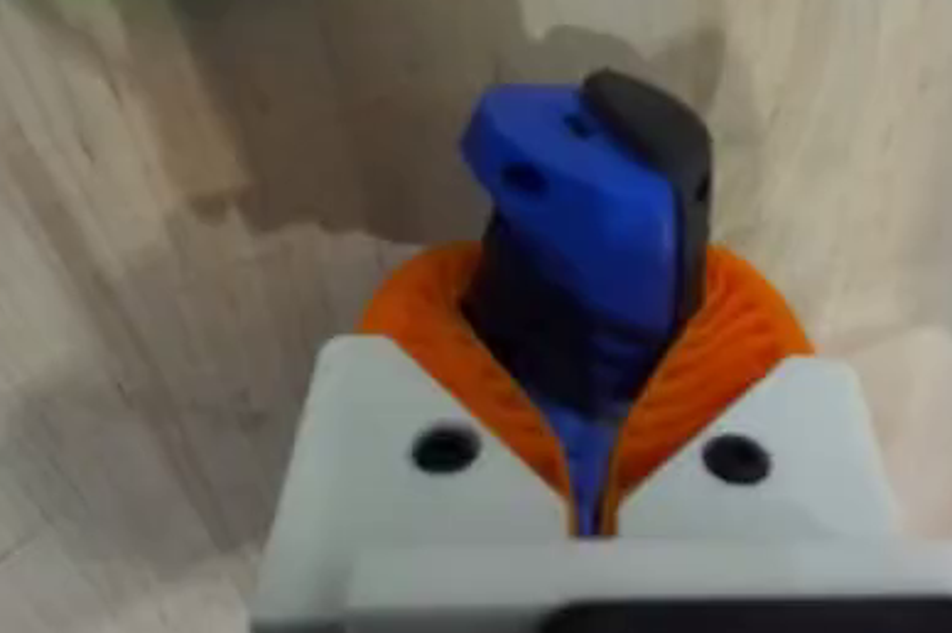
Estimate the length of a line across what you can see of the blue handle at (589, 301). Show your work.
True size ≈ 4.6 cm
Edges: (462, 301), (700, 301)
Size in the image = 700 - 462 = 238 px
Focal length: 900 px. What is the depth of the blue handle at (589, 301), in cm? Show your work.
Distance = focal length * true size / size in the image = 900 * 4.6 / 238 = 17.4 cm
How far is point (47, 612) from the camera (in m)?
0.25
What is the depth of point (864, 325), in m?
0.29
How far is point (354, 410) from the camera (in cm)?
14.7
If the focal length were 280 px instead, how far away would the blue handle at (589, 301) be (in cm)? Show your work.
Distance = focal length * true size / size in the image = 280 * 4.6 / 238 = 5.4 cm
